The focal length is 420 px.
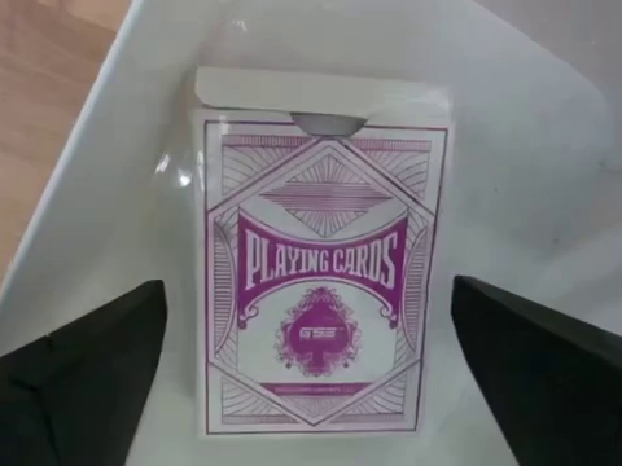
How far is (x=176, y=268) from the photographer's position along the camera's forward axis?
0.12 metres

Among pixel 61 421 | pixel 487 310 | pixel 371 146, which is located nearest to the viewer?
pixel 61 421

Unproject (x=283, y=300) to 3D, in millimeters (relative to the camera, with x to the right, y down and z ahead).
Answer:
(-8, 19, 117)

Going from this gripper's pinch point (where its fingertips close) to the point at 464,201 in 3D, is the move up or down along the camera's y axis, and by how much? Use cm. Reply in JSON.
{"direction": "up", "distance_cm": 2.7}

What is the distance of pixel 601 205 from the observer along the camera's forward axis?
0.470 ft

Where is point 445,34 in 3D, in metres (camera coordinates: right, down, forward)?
(0.038, -0.057, 0.124)

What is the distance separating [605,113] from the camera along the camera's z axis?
13.7 cm

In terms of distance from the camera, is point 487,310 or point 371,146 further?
point 371,146

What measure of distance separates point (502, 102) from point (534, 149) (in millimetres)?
18

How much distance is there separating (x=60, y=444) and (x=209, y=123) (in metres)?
0.08

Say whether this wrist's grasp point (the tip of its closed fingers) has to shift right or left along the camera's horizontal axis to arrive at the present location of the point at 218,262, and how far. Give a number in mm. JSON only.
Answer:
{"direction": "left", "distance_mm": 27}

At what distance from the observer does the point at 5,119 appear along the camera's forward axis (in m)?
0.11

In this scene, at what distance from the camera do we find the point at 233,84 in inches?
4.38

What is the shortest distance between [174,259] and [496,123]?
0.10m

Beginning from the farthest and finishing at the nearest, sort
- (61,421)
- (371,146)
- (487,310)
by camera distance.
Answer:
(371,146)
(487,310)
(61,421)

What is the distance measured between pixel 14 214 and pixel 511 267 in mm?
154

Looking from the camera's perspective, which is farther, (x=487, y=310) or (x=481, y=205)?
(x=481, y=205)

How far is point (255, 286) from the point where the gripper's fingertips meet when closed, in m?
0.02

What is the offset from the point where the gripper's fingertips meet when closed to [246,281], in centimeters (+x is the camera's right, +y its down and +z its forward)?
(-2.0, -0.4, 0.6)

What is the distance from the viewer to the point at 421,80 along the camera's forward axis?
0.408 feet

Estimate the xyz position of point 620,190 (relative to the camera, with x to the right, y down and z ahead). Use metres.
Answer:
(0.099, -0.014, 0.143)

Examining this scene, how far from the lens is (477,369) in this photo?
0.327 feet

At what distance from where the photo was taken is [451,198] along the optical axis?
131mm

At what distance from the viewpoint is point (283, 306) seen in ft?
0.39

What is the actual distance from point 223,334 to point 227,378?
0.01m

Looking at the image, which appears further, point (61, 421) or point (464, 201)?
point (464, 201)
